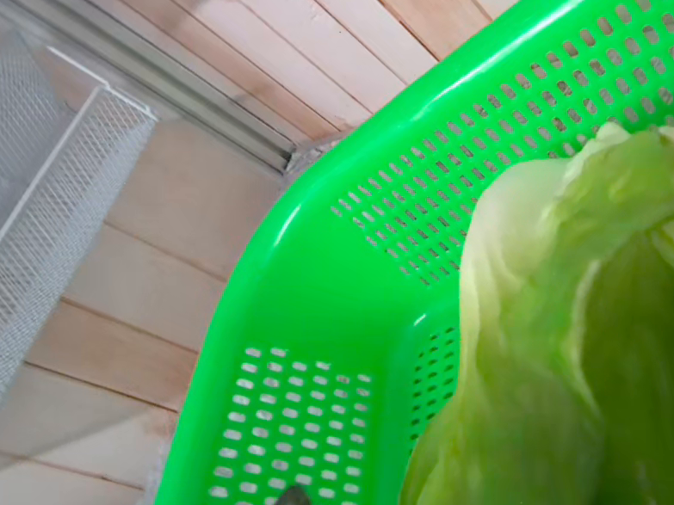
Input: Checking: how far is pixel (5, 183) from my camera right now?
Output: Estimated at 19.8 inches.
Input: Camera distance of pixel (277, 424)?
Output: Roughly 11.5 inches from the viewpoint.
Input: What's the difference between how far pixel (40, 42) is and how far pixel (331, 425) is from the camera?
Output: Pixel (40, 42) is 7.9 inches farther back.
